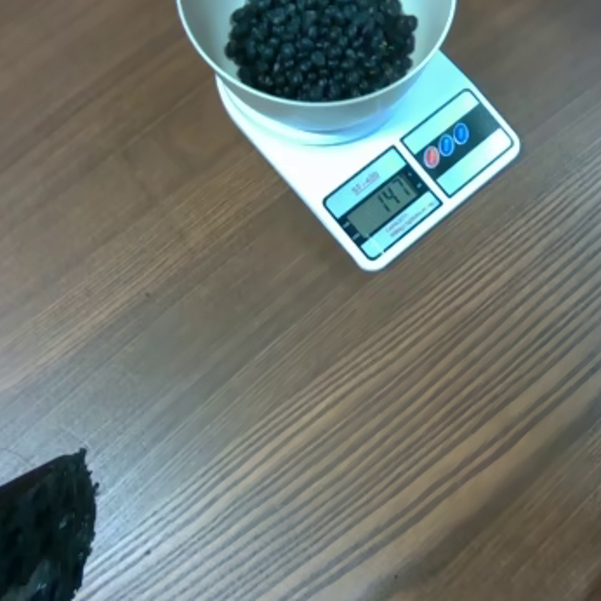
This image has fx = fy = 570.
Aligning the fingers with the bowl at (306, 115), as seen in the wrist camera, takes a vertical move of 1.8 centimeters up.
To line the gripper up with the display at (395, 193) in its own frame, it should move 1.8 centimeters to the right and 4.2 centimeters down.
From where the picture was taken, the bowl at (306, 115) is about 33.4 centimeters away.
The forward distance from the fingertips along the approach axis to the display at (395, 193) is 31.4 centimeters.
